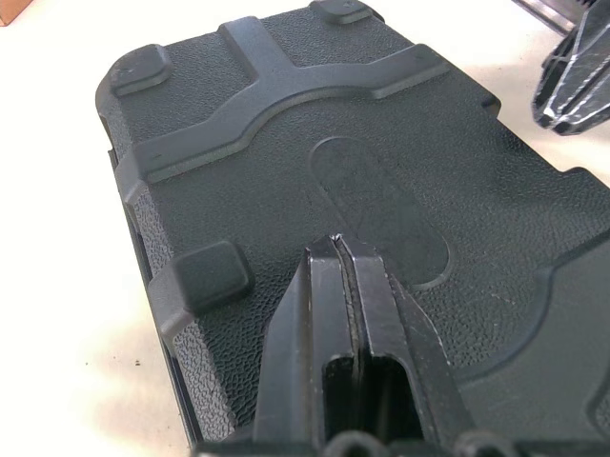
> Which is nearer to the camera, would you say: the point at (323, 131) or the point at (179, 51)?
The point at (323, 131) is the nearer one.
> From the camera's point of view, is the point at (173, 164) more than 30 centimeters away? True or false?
false
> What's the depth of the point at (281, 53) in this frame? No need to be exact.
I'd say 16 centimeters.
